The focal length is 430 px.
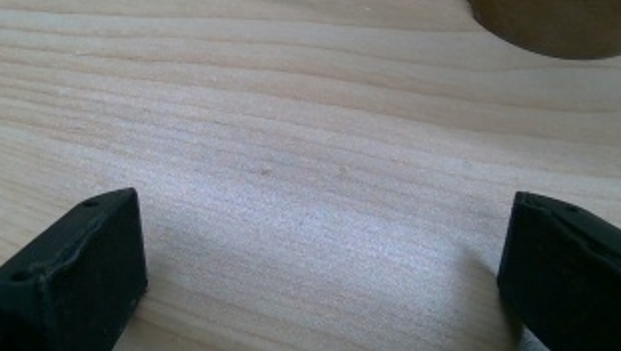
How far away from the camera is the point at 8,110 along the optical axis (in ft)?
0.388

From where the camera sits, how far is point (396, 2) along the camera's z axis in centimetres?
14.8

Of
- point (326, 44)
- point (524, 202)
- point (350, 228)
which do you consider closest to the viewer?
point (524, 202)

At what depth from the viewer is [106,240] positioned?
7.2cm

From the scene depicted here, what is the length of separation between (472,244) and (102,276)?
0.271ft

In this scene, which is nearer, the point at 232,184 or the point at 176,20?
the point at 232,184

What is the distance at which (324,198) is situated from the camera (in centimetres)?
11.0

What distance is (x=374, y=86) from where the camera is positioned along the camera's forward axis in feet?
0.426

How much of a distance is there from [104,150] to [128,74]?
27 millimetres

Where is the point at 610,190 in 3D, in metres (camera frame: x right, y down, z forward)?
(0.077, 0.004, 0.116)

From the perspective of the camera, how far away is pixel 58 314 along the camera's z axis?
0.058m

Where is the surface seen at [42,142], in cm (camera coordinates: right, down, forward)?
(-7.3, -0.9, 11.4)

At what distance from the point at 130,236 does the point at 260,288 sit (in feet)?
0.104

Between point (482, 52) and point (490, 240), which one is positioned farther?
point (482, 52)

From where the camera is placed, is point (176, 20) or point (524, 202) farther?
point (176, 20)

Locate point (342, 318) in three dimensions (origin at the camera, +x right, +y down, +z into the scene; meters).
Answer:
(0.007, 0.032, 0.095)

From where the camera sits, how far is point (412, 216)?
0.358ft

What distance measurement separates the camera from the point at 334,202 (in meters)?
0.110

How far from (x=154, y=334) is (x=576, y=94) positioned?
13.2 cm

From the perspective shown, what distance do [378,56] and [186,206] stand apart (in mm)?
73

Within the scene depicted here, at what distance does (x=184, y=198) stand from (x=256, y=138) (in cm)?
2.5

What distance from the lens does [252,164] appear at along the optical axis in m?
0.114

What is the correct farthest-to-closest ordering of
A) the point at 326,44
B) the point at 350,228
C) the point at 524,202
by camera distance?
the point at 326,44, the point at 350,228, the point at 524,202
